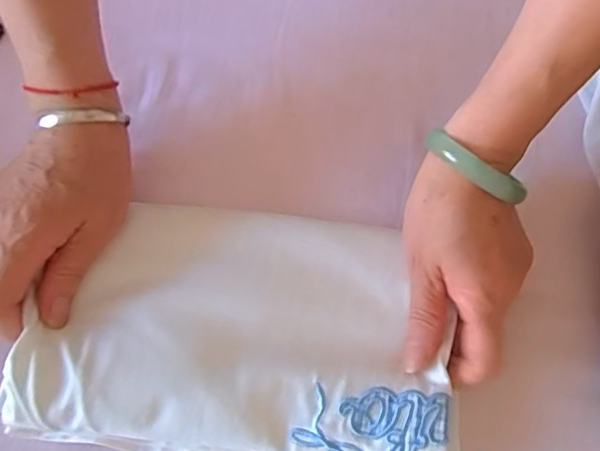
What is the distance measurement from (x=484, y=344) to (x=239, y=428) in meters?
0.136

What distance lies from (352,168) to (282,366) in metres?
0.147

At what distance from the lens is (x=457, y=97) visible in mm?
403

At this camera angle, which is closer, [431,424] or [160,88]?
[431,424]

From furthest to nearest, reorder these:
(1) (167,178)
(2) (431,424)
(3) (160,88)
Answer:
(3) (160,88), (1) (167,178), (2) (431,424)

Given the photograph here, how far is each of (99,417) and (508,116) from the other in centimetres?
26.3

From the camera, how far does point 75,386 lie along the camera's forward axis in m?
0.295

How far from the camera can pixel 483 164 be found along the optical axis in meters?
0.292

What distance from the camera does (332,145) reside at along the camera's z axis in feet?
1.281

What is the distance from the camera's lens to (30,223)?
11.80 inches

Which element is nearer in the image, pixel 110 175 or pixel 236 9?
pixel 110 175

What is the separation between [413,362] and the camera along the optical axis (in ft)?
0.993

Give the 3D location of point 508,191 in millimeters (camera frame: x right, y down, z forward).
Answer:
(115, -19, 300)

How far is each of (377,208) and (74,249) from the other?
182 mm

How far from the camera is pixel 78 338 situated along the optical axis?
0.309 m

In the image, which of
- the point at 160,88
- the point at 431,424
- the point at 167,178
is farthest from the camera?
the point at 160,88

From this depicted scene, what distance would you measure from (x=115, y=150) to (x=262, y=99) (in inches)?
4.58

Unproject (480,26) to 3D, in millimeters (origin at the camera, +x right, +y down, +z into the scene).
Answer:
(140, -154, 424)

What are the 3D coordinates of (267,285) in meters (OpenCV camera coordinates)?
(-0.018, 0.034, 0.320)

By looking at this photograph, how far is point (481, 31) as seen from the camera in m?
0.422

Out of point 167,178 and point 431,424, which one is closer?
point 431,424

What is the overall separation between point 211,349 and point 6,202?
13.3 cm

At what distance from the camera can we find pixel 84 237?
1.043ft
